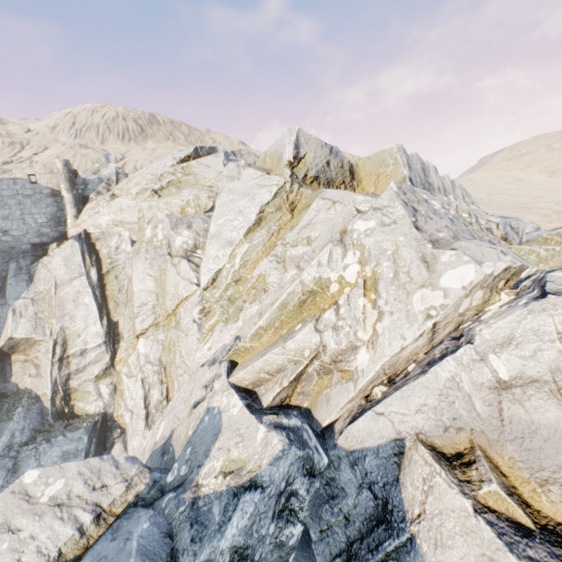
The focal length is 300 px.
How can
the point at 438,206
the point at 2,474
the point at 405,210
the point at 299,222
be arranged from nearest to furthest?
the point at 405,210
the point at 438,206
the point at 299,222
the point at 2,474

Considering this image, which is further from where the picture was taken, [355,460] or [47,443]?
[47,443]

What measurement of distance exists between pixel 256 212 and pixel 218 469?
1222 cm

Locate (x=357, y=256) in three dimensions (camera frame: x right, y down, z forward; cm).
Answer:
(225, -71, 860)

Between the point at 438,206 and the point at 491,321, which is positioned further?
the point at 438,206

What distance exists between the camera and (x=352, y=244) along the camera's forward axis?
8.98 m

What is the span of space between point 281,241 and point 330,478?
34.9 ft

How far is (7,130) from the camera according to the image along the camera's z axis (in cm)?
7472

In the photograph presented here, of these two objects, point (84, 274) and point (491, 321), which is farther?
point (84, 274)

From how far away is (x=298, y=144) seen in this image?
16854mm

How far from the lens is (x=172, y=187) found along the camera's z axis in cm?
2352

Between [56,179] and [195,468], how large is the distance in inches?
1033

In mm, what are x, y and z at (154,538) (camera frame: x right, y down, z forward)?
(-2505, 5087, 5954)

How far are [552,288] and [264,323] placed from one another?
7.07 meters

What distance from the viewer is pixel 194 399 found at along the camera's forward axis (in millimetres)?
10215

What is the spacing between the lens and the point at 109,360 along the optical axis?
2012 cm

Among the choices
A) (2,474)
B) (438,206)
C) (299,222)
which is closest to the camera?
(438,206)

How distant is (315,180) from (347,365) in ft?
41.8

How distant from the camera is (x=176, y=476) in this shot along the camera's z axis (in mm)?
7537

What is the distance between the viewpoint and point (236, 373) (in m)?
9.11

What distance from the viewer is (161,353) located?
1658 cm

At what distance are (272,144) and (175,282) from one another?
10.4m

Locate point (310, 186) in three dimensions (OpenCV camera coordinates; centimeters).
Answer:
(169, -536, 1669)
